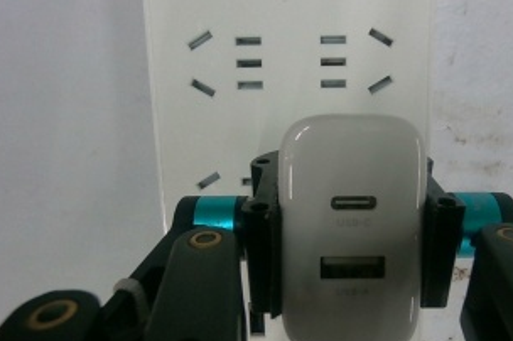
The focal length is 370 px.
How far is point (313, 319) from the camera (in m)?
0.08
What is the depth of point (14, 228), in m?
0.15
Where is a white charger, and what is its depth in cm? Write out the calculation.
Pixel: (351, 156)
Opposite edges: (282, 233), (421, 233)
Span in pixels = 421 − 282 = 139 px
Actual span ≈ 2.8 cm
Distance = focal length × actual span / span in pixels = 370 × 2.8 / 139 = 7.5 cm
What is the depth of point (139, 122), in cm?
14.2
